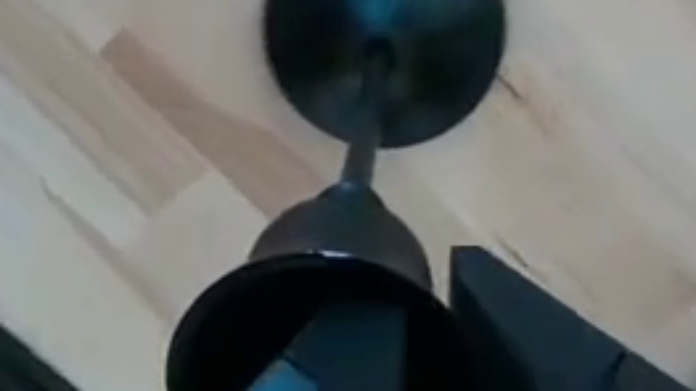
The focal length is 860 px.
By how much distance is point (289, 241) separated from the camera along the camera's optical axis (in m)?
0.094

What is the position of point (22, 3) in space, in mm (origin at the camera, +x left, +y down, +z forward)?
(95, -56, 250)

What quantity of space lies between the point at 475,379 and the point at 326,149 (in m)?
0.174

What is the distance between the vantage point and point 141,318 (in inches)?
11.41

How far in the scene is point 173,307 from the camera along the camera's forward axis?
287 millimetres

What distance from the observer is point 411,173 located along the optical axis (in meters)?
0.261

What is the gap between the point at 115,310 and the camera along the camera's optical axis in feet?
0.949

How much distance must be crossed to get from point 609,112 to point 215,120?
0.381ft

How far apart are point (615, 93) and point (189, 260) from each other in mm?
141

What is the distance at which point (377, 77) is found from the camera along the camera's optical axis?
0.752 feet

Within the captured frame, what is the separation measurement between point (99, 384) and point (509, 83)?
173 millimetres

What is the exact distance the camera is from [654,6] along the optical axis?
23.5 cm

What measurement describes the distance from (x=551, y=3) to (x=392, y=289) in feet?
0.548

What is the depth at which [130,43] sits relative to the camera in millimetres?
252

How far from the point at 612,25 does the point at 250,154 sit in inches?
4.42

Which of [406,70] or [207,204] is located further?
[207,204]

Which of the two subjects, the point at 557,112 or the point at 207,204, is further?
the point at 207,204

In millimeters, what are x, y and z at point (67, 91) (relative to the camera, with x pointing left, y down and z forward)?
(84, -32, 259)

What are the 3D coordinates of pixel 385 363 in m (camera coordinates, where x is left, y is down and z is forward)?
(-0.003, 0.014, 0.075)

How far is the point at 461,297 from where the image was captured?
0.306ft
